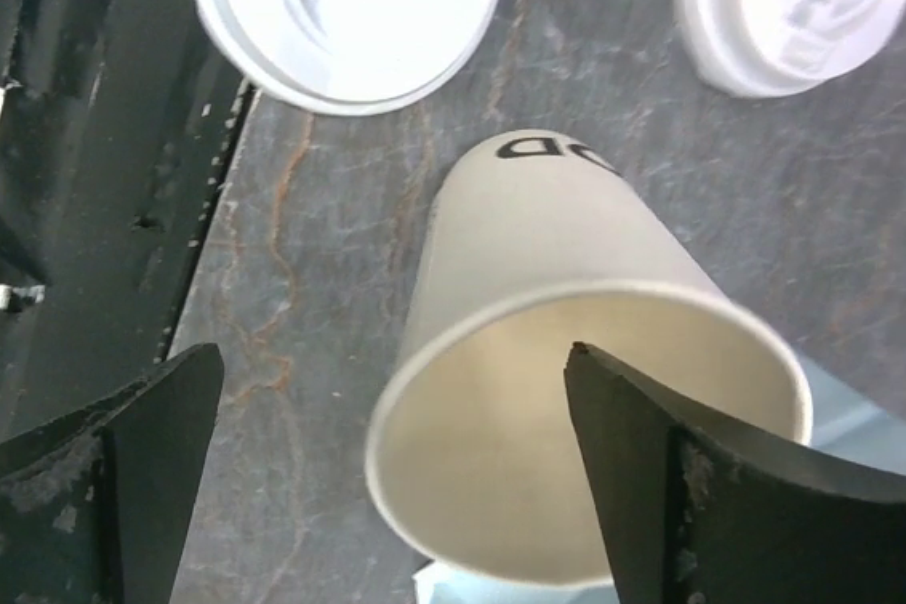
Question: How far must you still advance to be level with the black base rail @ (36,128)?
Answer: 2.5 inches from the fingertips.

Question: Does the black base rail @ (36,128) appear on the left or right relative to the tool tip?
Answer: Pretty sure it's left.

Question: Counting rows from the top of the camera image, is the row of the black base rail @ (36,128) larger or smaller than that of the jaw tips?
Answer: The row number is smaller for the black base rail @ (36,128).

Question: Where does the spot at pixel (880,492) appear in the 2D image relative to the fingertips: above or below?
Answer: In the 2D image, the spot at pixel (880,492) is below the fingertips.

